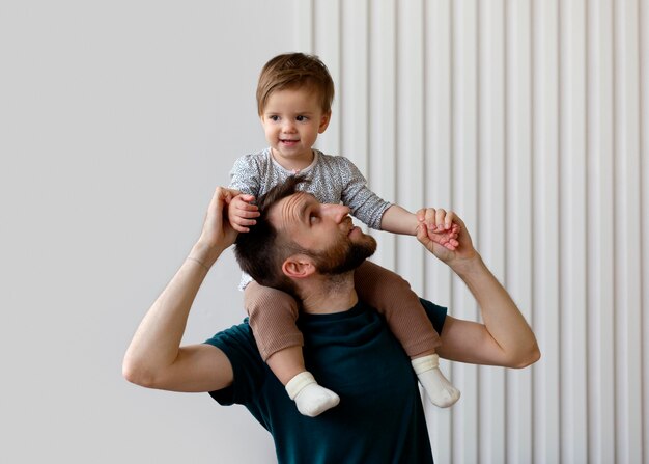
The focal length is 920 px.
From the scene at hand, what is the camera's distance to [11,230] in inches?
114

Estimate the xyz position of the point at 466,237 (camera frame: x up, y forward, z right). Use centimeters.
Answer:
(-1, 194, 30)

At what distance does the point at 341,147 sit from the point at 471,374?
0.95 meters

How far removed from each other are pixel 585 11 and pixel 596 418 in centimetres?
156

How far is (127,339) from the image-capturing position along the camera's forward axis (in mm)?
3031

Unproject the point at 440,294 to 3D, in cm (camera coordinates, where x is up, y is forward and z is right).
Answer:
(-22, 330, 42)

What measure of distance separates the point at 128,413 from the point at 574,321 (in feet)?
5.52

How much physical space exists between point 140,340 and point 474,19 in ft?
6.95

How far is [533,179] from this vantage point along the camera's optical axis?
343cm

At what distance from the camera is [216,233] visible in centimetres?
171

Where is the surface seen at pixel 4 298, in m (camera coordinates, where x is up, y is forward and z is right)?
(-0.21, 2.90, -1.01)

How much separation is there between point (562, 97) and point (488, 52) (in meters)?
0.34

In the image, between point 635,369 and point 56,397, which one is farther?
point 635,369

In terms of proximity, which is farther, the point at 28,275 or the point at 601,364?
the point at 601,364

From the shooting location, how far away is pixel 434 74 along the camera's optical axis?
329 centimetres

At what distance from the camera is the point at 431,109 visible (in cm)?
329

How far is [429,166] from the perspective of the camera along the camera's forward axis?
3303mm

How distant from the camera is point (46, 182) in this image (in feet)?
9.68

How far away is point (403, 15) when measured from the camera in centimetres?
326

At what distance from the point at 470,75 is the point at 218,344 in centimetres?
189
